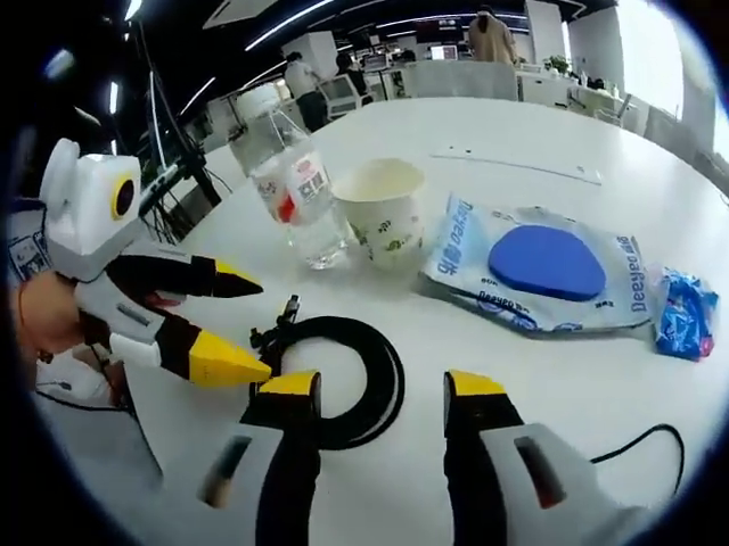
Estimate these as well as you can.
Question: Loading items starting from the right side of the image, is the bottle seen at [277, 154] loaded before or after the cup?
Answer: after

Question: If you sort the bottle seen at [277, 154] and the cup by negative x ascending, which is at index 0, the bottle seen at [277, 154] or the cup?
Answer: the cup

